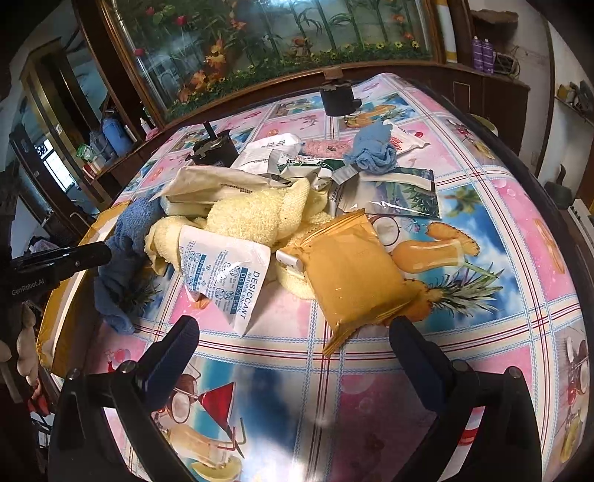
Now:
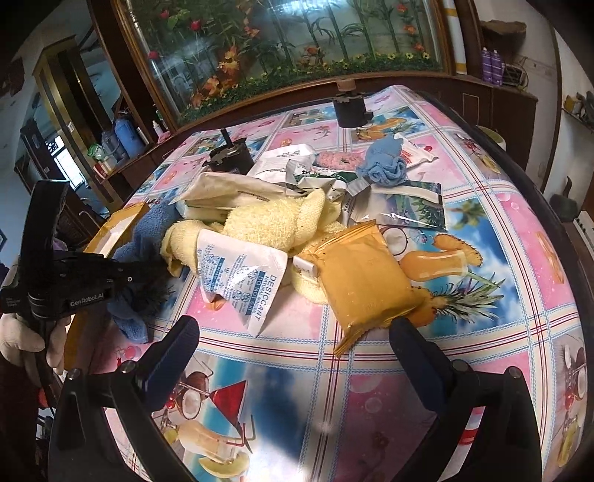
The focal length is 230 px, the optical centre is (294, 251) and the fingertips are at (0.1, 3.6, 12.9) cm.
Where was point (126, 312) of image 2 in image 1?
[116, 313]
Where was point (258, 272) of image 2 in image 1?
[240, 268]
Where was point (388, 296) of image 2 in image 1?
[379, 290]
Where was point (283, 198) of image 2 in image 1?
[265, 190]
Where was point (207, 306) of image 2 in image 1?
[193, 306]
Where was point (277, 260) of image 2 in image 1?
[260, 255]
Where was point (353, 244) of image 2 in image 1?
[341, 235]
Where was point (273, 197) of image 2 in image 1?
[256, 188]
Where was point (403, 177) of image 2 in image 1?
[393, 163]
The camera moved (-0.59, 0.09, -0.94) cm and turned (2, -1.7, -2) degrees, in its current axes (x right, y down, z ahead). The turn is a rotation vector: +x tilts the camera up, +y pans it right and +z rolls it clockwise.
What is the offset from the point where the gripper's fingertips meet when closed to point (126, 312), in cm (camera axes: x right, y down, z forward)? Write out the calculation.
In image 1: (116, 313)
Lens distortion: too large to triangulate
Depth by eye ≈ 18.1 cm
Right of the camera ≈ -17.0 cm
Down from the camera ≈ 6.2 cm
From the fingertips = (right, down, depth) − fingertips = (-17.0, 6.2, 18.1) − (0.1, 3.6, 12.9) = (-17.1, 2.6, 5.2) cm
Between the fingers? no
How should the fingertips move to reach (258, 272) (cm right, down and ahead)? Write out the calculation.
In image 1: (240, 268)
Lens distortion: small
Corrected for the turn = (240, 268) rotated by (-2, 1.7, 2) degrees = (246, 274)
Shift in x = 246 − 258 = -12 px
Pixels from centre = 246 − 294 = -48 px
Depth = (focal length × move right − pixels from centre × move ahead) ÷ shift = (230 × (-0.59) − (-48) × (-0.94)) ÷ (-12) = (-135.7 − 45.12) ÷ (-12) = -180.82 ÷ (-12) = 15.1 cm
Right of the camera = (x − centre x) × depth ÷ focal length = (258 − 294) × 15.1 ÷ 230 = -2.4 cm
Down from the camera = (y − centre y) × depth ÷ focal length = (272 − 251) × 15.1 ÷ 230 = 1.4 cm
From the fingertips = (right, down, depth) − fingertips = (-2.4, 1.4, 15.1) − (0.1, 3.6, 12.9) = (-2.5, -2.2, 2.2) cm
Between the fingers? no
